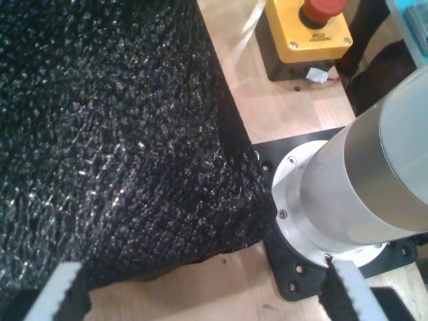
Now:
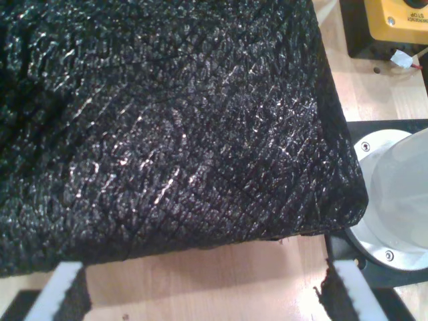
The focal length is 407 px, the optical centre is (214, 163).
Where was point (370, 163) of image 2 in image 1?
[297, 175]
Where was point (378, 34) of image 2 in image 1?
[287, 58]
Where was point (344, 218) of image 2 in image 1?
[253, 232]
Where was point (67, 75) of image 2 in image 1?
out of view
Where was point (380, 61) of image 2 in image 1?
[300, 79]
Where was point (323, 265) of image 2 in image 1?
[267, 278]
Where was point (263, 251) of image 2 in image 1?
[208, 273]
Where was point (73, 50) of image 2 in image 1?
out of view
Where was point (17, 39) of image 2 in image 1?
out of view
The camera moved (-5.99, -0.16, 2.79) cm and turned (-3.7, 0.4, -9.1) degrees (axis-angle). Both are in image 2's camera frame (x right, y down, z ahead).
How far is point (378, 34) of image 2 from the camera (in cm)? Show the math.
Same point in image 1: (287, 58)
Lens distortion: small
Without the rotation = (287, 58) rotated by (3.7, -0.4, 9.1) degrees = (303, 43)
Parallax in x = 303 - 378 = -75 px
Pixels from centre = 303 - 214 = 89 px
Depth = (focal length · move right - pixels from centre · move ahead) / parallax = (407 · (-5.99) - 89 · 2.79) / (-75) = (-2437.93 - 248.31) / (-75) = -2686.24 / (-75) = 35.8 cm
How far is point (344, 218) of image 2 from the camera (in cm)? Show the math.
Same point in image 1: (253, 232)
Lens distortion: small
Without the rotation = (253, 232) rotated by (3.7, -0.4, 9.1) degrees = (241, 210)
Parallax in x = 241 - 344 = -103 px
Pixels from centre = 241 - 214 = 27 px
Depth = (focal length · move right - pixels from centre · move ahead) / parallax = (407 · (-5.99) - 27 · 2.79) / (-103) = (-2437.93 - 75.33) / (-103) = -2513.26 / (-103) = 24.4 cm
